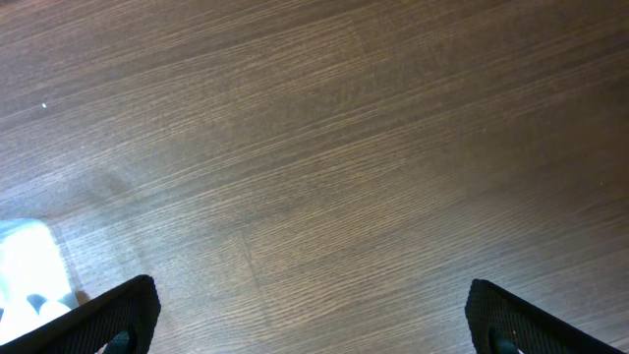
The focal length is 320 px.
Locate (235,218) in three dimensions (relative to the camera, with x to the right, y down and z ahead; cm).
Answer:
(-7.1, 4.0, 29.8)

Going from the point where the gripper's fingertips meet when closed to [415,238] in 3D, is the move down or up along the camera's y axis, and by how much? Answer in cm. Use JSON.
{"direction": "down", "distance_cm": 2.3}

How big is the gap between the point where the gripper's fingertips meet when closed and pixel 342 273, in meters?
0.210

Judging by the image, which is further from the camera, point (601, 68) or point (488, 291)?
point (601, 68)

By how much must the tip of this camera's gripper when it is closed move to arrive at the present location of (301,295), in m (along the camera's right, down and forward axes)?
(-0.009, 0.076, 0.200)

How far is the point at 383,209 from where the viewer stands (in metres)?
0.297

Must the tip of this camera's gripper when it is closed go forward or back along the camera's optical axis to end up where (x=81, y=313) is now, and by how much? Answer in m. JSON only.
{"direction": "back", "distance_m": 0.027}

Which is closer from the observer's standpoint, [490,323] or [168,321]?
[490,323]

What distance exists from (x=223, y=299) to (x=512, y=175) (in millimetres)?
294

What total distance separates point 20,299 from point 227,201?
0.213 meters

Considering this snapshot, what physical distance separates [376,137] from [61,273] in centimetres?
32.2

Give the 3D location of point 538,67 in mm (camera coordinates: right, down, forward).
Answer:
(217, -104, 302)

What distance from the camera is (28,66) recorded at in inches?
11.93

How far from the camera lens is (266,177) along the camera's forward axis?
29.9 cm

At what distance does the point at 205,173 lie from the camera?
0.981ft

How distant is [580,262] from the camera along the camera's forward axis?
0.295 meters

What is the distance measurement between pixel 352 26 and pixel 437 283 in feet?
0.839

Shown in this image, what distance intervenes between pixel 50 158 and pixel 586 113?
0.511 meters

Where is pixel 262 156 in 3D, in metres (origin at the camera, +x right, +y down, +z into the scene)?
(-0.046, -0.018, 0.300)

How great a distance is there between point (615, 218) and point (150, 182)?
43.7 cm

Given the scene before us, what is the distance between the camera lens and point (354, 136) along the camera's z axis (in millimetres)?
300

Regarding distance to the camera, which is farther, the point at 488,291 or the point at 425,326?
the point at 425,326

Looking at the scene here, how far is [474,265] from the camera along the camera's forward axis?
0.968 ft

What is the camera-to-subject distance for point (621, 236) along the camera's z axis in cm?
29.5

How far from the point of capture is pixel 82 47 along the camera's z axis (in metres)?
0.304
